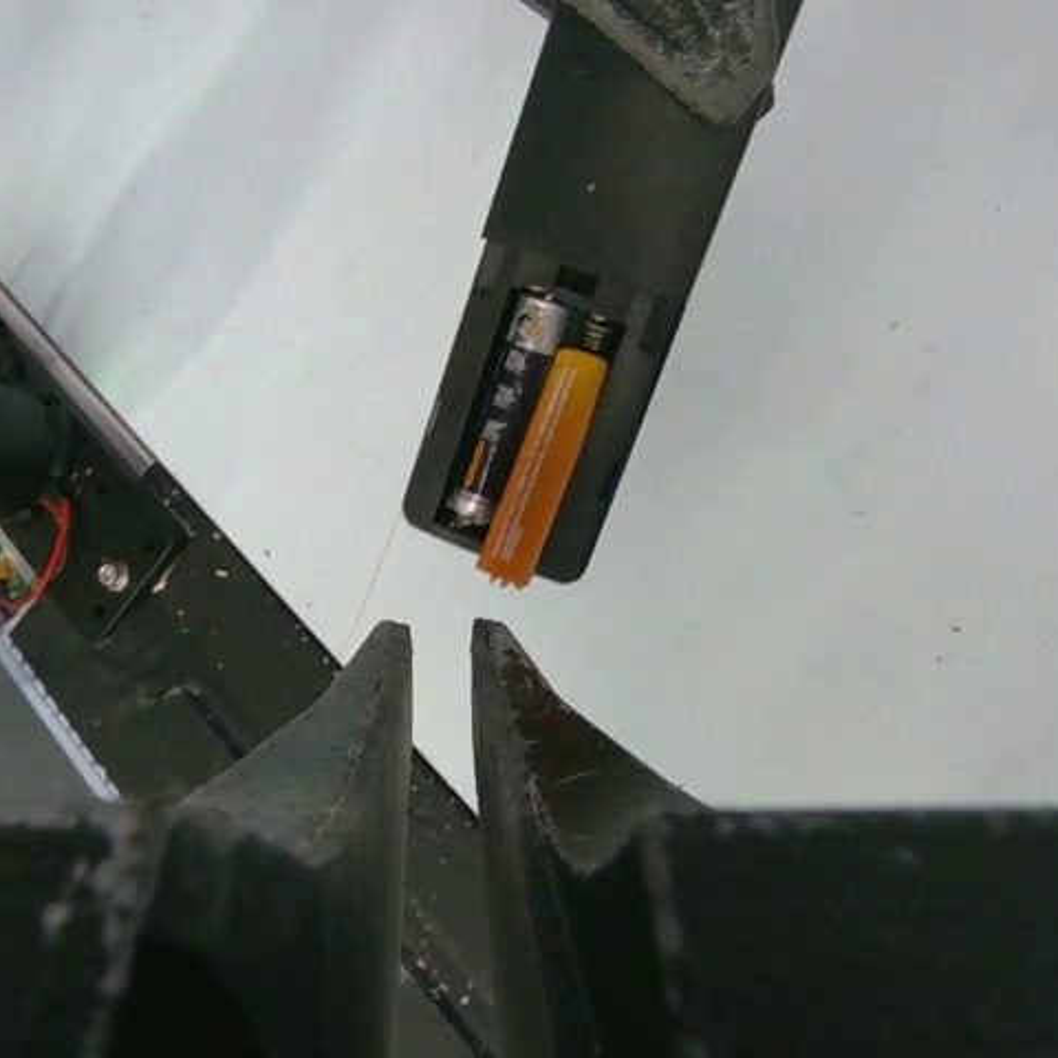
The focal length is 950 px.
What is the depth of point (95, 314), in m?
0.47
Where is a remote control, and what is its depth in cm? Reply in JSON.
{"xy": [598, 243], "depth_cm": 16.0}
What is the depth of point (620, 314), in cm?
16.5
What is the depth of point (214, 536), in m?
0.43
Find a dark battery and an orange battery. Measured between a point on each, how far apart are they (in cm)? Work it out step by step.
Dark battery: at (505, 419), depth: about 17.4 cm
Orange battery: at (543, 463), depth: about 16.9 cm
Difference in the image plane: about 1.1 cm
Depth difference = 17.4 - 16.9 = 0.5 cm
Distance = sqrt(difference in the image plane^2 + depth difference^2) = sqrt(1.1^2 + 0.5^2) = 1.2 cm
